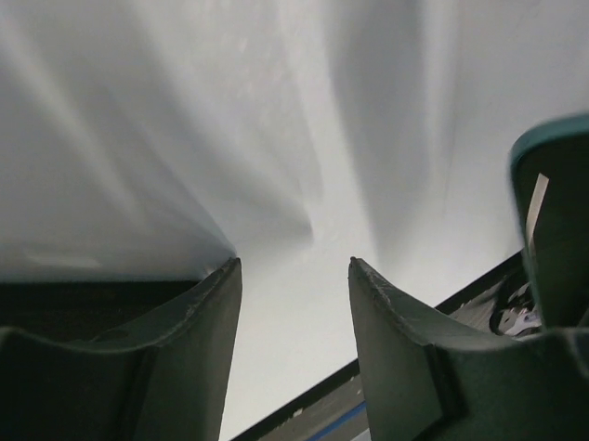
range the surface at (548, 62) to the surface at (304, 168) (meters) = 0.14
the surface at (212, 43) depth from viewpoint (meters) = 0.10
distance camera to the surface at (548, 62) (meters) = 0.17
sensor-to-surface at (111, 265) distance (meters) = 0.12
